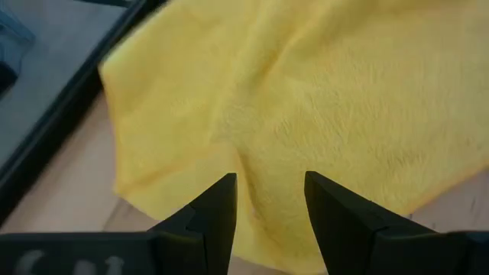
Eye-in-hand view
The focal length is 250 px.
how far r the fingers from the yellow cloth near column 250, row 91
About 7.3 centimetres.
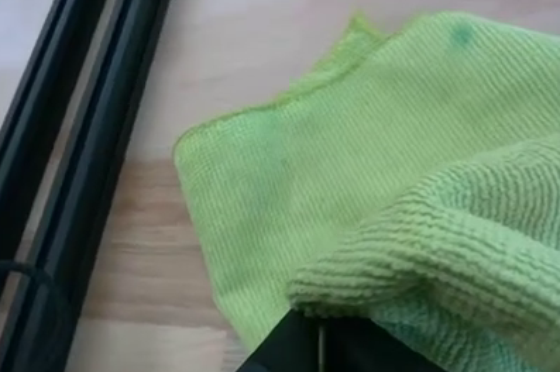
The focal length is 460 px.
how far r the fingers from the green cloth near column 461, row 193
About 4.5 centimetres.
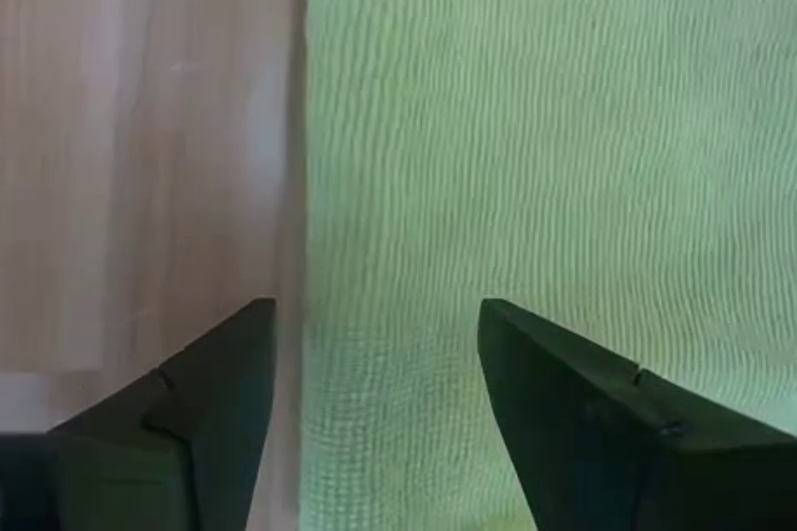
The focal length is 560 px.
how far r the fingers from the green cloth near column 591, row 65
About 8.3 centimetres.
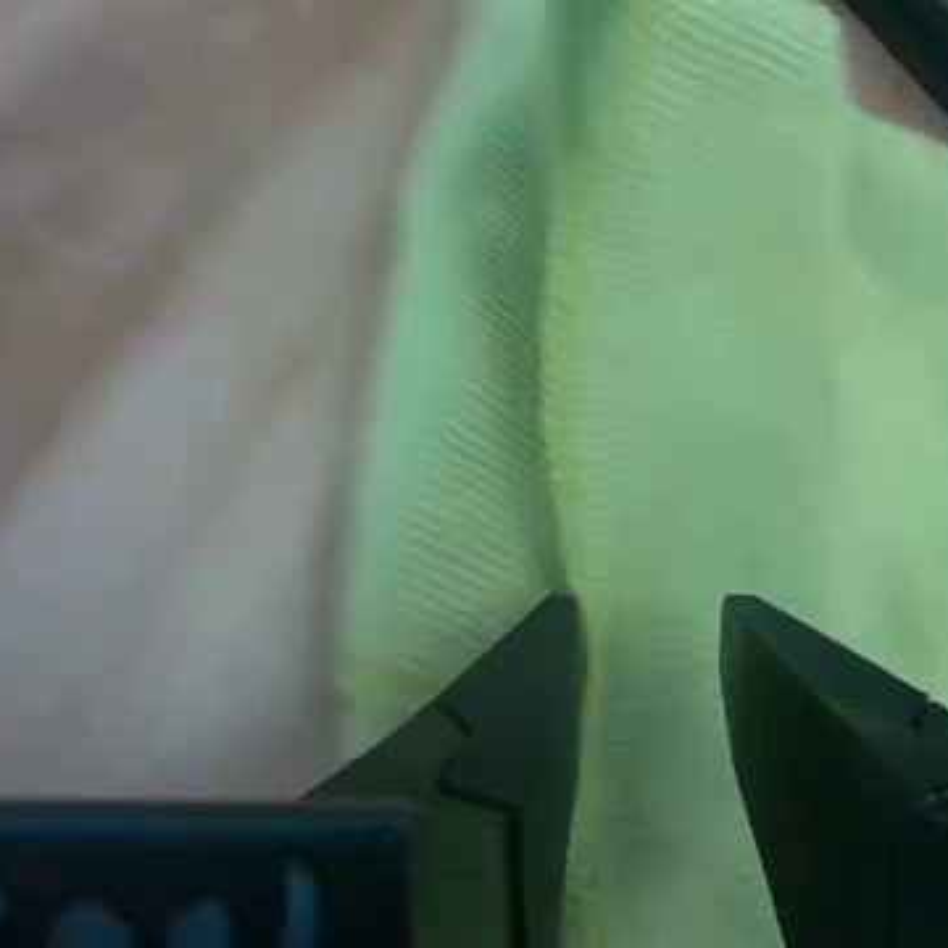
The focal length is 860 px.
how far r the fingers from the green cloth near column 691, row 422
About 4.5 centimetres.
